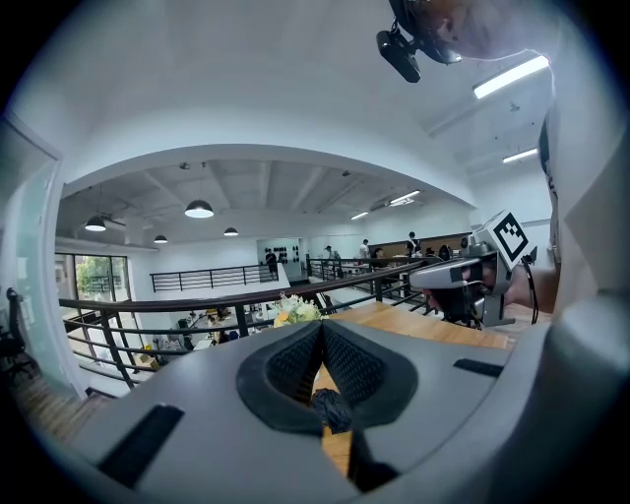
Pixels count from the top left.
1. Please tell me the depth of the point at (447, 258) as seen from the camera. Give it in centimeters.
222.7
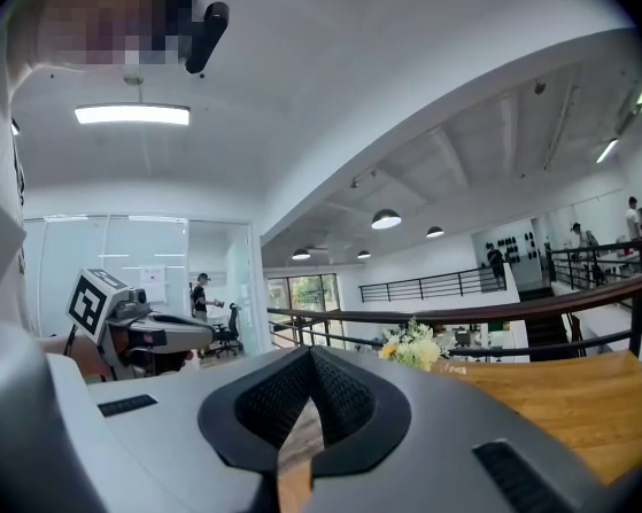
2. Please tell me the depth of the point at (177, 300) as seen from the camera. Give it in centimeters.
174.3
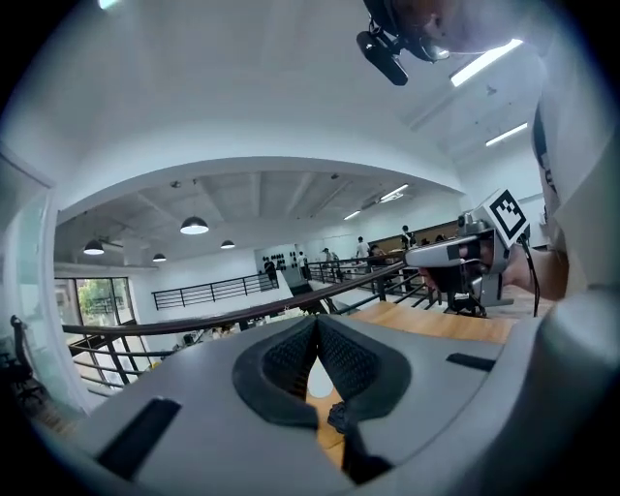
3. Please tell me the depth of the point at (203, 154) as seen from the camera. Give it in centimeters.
92.9
